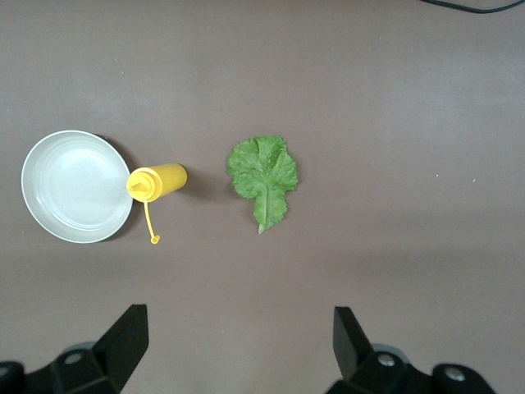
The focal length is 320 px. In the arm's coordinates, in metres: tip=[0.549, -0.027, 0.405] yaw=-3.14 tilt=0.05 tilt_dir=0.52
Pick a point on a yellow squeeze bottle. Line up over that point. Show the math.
Yellow squeeze bottle: pixel (148, 184)
Going straight down, the gripper lands at: (265, 201)
Offset right in the image ≈ -0.149 m
Offset up in the image ≈ 0.044 m
Image right, in the arm's axes = (cos(yaw), sin(yaw)) = (cos(-3.14), sin(-3.14)) = (-1.000, -0.002)
Image up, in the arm's axes = (-sin(yaw), cos(yaw)) = (0.002, -1.000)
Move = offset right × image right + offset up × image up = -0.149 × (-1.000, -0.002) + 0.044 × (0.002, -1.000) = (0.149, -0.044) m
Target = tip + move = (0.549, -0.027) + (0.149, -0.044) = (0.698, -0.071) m
Length of the move = √(0.149² + (-0.044)²) = 0.155 m
Lined up before moving (within 0.02 m)? 0.155 ≥ 0.02, so no
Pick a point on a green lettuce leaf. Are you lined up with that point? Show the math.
Green lettuce leaf: pixel (261, 167)
Going straight down, the gripper lands at: (265, 201)
Offset right in the image ≈ -0.006 m
Offset up in the image ≈ 0.058 m
Image right, in the arm's axes = (cos(yaw), sin(yaw)) = (cos(-3.14), sin(-3.14)) = (-1.000, -0.002)
Image up, in the arm's axes = (-sin(yaw), cos(yaw)) = (0.002, -1.000)
Move = offset right × image right + offset up × image up = -0.006 × (-1.000, -0.002) + 0.058 × (0.002, -1.000) = (0.006, -0.058) m
Target = tip + move = (0.549, -0.027) + (0.006, -0.058) = (0.555, -0.085) m
Length of the move = √(0.006² + (-0.058)²) = 0.058 m
Lined up (within 0.02 m)? 0.058 ≥ 0.02, so no
